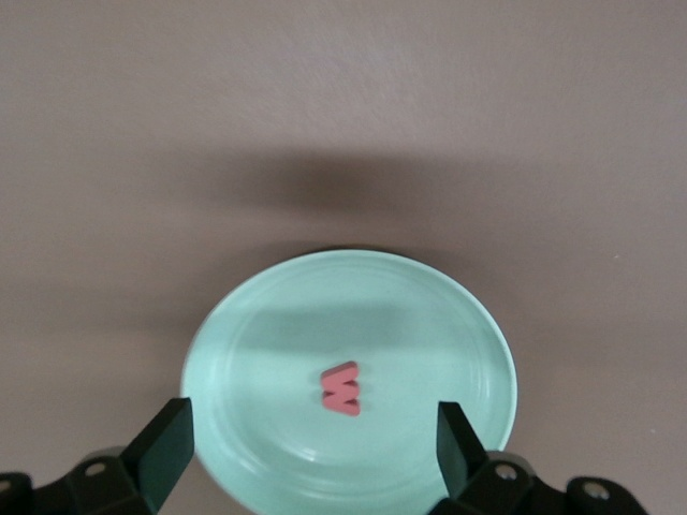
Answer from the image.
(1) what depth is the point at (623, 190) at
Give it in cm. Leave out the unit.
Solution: 23.6
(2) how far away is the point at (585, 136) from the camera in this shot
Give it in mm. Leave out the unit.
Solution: 227
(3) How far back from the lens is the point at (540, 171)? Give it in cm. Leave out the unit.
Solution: 23.3
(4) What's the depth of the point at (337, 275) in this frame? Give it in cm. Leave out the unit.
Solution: 24.3
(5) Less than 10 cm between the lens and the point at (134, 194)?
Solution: No.
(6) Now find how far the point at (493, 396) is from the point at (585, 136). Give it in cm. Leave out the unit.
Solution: 16.0
